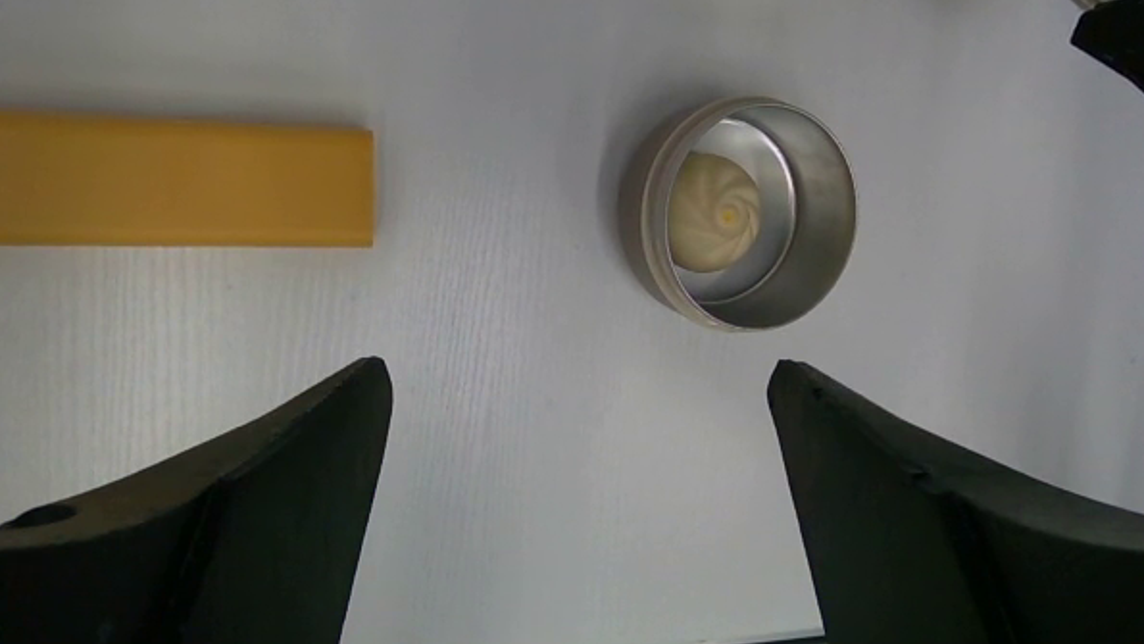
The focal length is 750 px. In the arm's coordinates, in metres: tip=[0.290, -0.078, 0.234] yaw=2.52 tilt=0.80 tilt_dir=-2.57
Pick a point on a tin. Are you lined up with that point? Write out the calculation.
Tin: pixel (646, 243)
Going straight down, the gripper lands at: (421, 260)
Gap right in the image ~ 0.102 m
Gap up in the image ~ 0.008 m
Image right, in the arm's axes = (cos(yaw), sin(yaw)) = (cos(2.52), sin(2.52)) = (-0.813, 0.582)
Image up, in the arm's axes = (-sin(yaw), cos(yaw)) = (-0.582, -0.813)
Move = gap right * image right + gap up * image up = 0.102 * (-0.813, 0.582) + 0.008 * (-0.582, -0.813) = (-0.088, 0.053) m
New position = tip + move = (0.290, -0.078) + (-0.088, 0.053) = (0.202, -0.025) m
Length of the move = sqrt((-0.088)**2 + 0.053**2) = 0.103 m
Lined up (within 0.02 m)? 0.103 >= 0.02, so no
